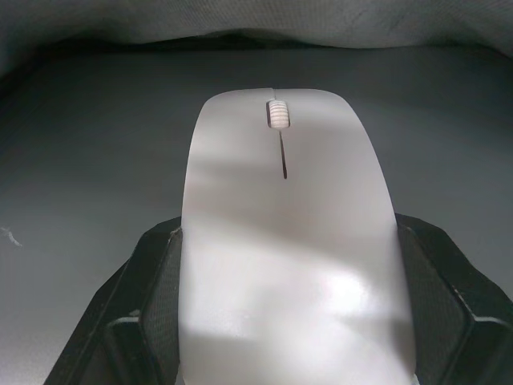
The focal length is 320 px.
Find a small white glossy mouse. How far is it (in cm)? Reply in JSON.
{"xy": [294, 298], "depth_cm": 7.4}
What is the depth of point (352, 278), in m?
0.076
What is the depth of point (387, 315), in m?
0.073
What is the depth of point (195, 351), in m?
0.070
